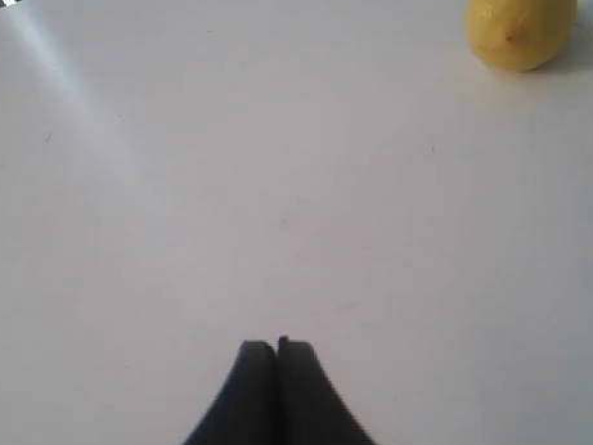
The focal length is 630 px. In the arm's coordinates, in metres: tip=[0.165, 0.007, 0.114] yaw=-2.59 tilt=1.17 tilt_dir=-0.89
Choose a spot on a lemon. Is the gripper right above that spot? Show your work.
Lemon: at (520, 12)
Going straight down, the gripper lands: below the picture
Offset right in the picture ≈ 0.106 m
Offset up in the picture ≈ 0.238 m
Picture right, in the arm's axes = (cos(yaw), sin(yaw)) = (cos(-2.59), sin(-2.59)) = (-0.852, -0.524)
Picture up, in the arm's axes = (-sin(yaw), cos(yaw)) = (0.524, -0.852)
Move = offset right · picture right + offset up · picture up = 0.106 · (-0.852, -0.524) + 0.238 · (0.524, -0.852) = (0.034, -0.258) m
Goal = tip + move = (0.165, 0.007) + (0.034, -0.258) = (0.199, -0.251) m
Length of the move = √(0.034² + (-0.258)²) = 0.260 m
Lined up (within 0.02 m)? 0.260 ≥ 0.02, so no
